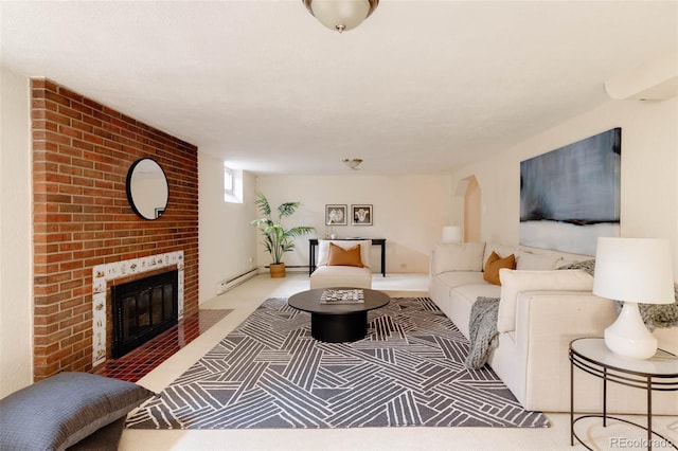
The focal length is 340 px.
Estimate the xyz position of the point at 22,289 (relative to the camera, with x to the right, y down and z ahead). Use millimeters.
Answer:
(-2068, 419, 2207)

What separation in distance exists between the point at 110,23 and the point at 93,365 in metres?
2.50

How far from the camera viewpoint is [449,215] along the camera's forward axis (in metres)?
7.12

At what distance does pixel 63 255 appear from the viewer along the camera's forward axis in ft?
7.95

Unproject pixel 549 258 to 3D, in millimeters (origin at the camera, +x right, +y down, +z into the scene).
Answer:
(1994, 316, 3199)

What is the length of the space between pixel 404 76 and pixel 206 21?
48.5 inches

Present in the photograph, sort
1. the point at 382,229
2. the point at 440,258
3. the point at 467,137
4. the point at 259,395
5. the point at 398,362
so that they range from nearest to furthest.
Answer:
the point at 259,395 < the point at 398,362 < the point at 467,137 < the point at 440,258 < the point at 382,229

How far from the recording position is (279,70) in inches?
83.4

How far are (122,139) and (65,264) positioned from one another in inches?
48.7

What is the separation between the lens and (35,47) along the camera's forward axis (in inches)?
71.9

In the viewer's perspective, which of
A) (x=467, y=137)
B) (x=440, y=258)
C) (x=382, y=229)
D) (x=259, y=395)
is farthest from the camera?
(x=382, y=229)

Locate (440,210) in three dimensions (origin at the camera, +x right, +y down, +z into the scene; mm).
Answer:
(2211, -336, 7375)

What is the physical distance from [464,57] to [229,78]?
4.87ft

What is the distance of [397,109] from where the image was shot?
9.52 feet

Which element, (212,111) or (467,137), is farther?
(467,137)

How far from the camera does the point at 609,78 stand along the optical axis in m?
2.27

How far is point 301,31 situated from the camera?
1668mm

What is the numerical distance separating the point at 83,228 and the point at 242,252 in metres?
3.82

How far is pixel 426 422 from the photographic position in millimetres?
1991

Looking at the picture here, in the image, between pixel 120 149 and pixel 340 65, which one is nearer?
pixel 340 65

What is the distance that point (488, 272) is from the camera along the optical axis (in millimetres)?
3859

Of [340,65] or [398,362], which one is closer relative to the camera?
[340,65]

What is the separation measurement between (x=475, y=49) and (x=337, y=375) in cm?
237
